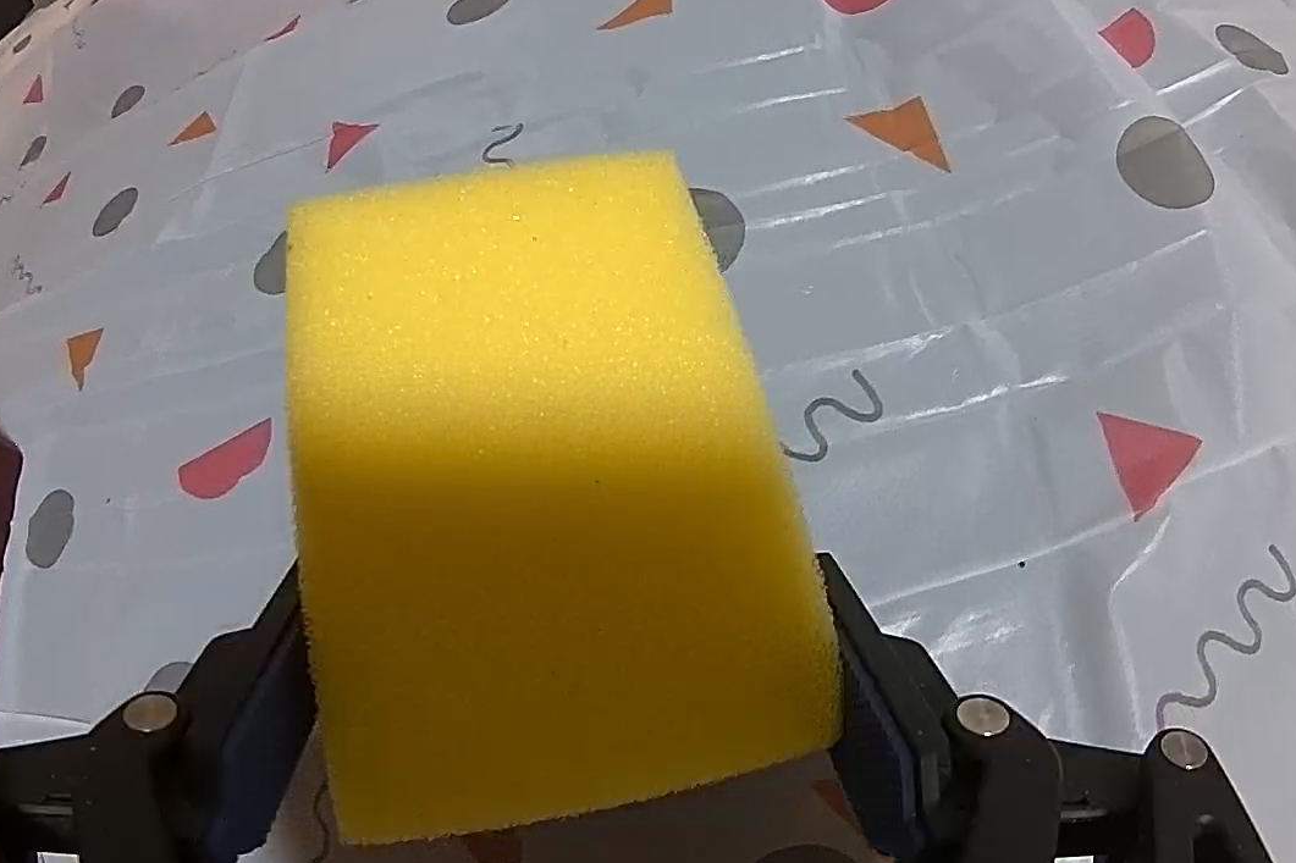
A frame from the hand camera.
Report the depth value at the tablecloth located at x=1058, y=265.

About 6 inches.

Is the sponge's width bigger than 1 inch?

Yes.

